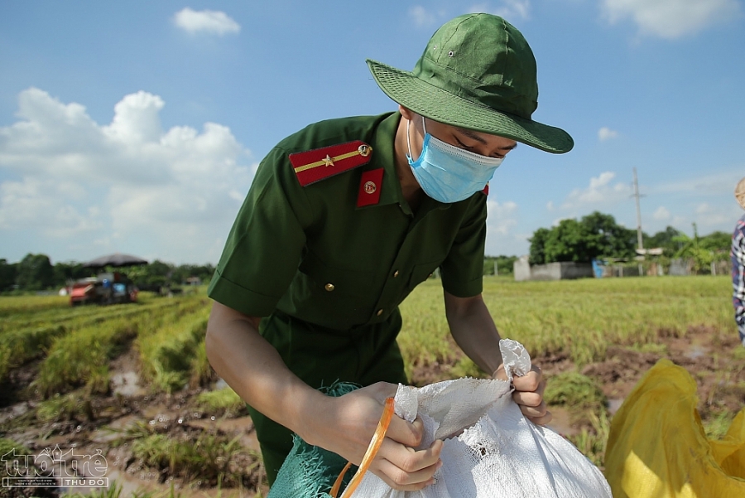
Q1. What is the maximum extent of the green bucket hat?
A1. around 11.4 inches

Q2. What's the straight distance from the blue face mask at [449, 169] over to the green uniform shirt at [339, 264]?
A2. around 9.1 inches

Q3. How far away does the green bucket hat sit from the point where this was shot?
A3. around 28.4 inches

